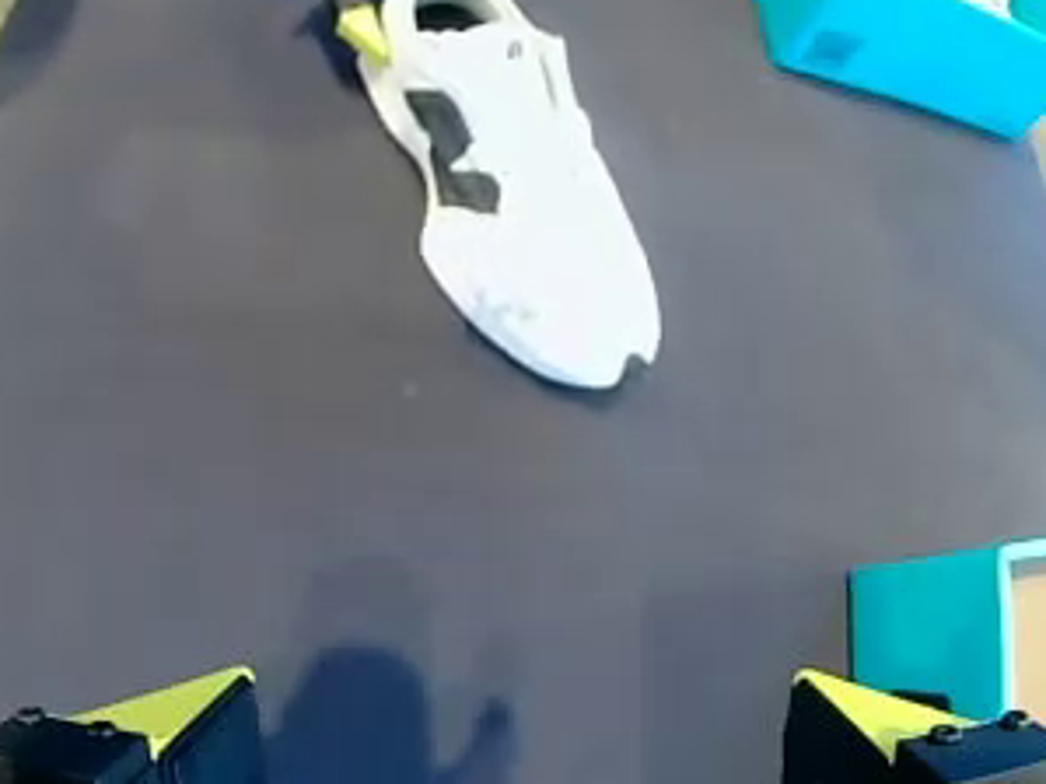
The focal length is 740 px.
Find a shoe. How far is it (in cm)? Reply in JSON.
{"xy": [529, 239], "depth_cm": 38.9}
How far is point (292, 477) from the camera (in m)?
0.396
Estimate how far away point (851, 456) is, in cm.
46.9
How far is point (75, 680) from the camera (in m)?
0.341
